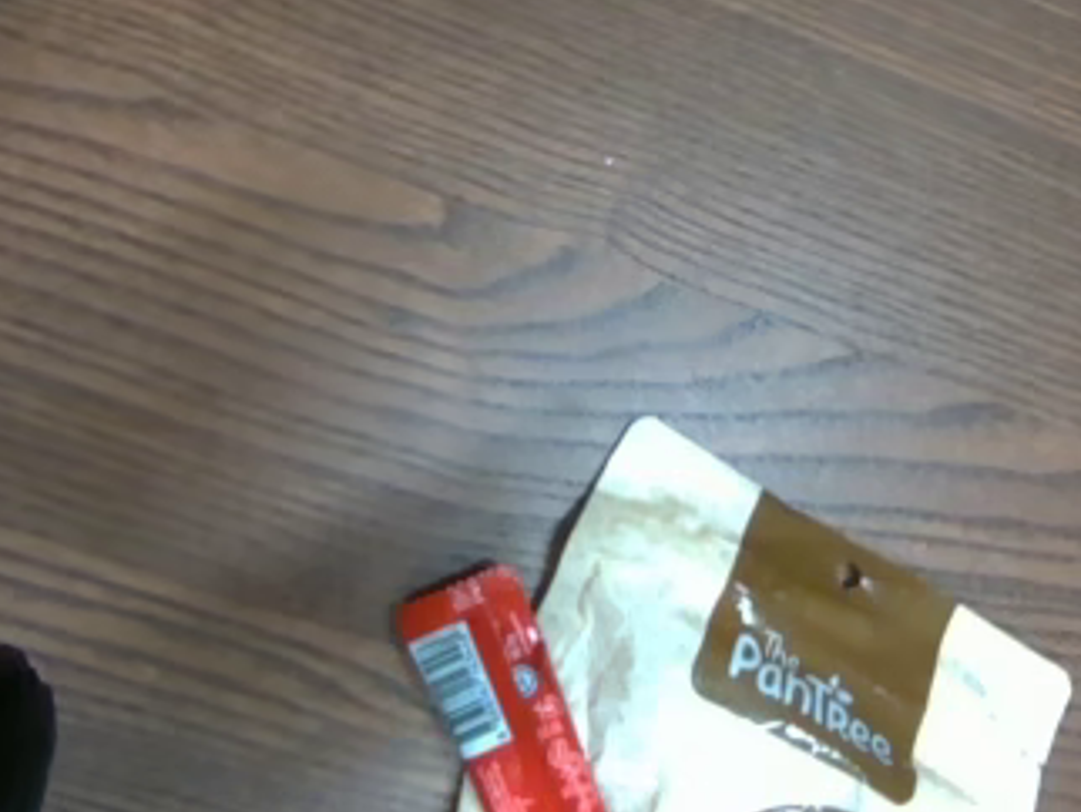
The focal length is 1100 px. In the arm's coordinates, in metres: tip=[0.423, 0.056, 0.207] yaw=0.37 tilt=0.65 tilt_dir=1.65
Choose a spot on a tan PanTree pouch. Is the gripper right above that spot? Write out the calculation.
Tan PanTree pouch: at (817, 719)
Going straight down, the gripper lands at: (437, 565)
Error right in the picture ≈ 0.100 m
Error up in the picture ≈ -0.039 m
Picture right, in the arm's axes = (cos(yaw), sin(yaw)) = (cos(0.37), sin(0.37)) = (0.932, 0.362)
Picture up, in the arm's axes = (-sin(yaw), cos(yaw)) = (-0.362, 0.932)
Move = error right × picture right + error up × picture up = 0.100 × (0.932, 0.362) + (-0.039) × (-0.362, 0.932) = (0.107, 0.000) m
Target = tip + move = (0.423, 0.056) + (0.107, 0.000) = (0.530, 0.056) m
Length of the move = √(0.107² + 0.000²) = 0.107 m
Lined up (within 0.02 m)? 0.107 ≥ 0.02, so no
